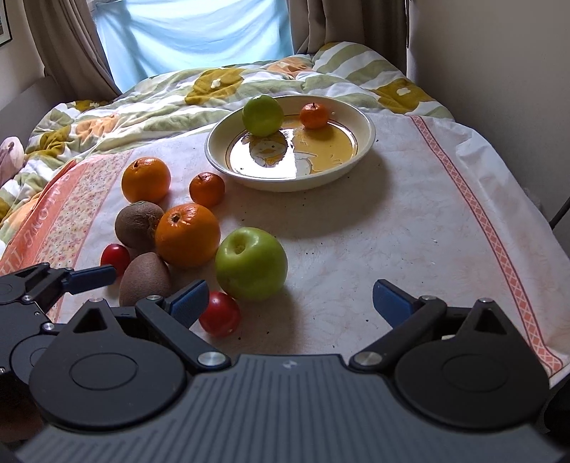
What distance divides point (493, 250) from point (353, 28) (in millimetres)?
1248

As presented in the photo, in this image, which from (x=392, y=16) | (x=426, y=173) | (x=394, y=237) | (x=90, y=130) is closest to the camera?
(x=394, y=237)

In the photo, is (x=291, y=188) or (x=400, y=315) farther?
(x=291, y=188)

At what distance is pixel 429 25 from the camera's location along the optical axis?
0.826 meters

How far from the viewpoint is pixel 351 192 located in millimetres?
267

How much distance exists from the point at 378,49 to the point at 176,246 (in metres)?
1.430

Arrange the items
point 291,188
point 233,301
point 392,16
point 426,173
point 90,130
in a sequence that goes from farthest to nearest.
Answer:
point 392,16, point 90,130, point 426,173, point 291,188, point 233,301

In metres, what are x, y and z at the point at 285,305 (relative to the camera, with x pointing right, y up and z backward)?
(-0.002, -0.065, -0.195)

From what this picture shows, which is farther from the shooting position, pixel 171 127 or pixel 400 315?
pixel 171 127

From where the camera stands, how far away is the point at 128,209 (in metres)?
0.229

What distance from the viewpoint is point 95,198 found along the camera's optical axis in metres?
0.316

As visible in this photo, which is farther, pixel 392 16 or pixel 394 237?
pixel 392 16

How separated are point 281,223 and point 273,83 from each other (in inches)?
28.67

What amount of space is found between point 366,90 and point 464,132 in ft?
1.962

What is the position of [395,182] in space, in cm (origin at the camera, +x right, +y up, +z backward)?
(11.7, 4.1, -27.1)

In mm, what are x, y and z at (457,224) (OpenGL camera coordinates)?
(167, -4, -225)

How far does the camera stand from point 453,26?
2.221ft

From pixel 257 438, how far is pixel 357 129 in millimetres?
330

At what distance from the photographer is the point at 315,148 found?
0.313 meters

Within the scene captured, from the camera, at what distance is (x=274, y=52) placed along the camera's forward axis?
1313 millimetres

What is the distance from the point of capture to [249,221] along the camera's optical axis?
0.256m

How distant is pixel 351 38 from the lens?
1.038 metres

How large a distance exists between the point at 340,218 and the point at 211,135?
0.612 ft
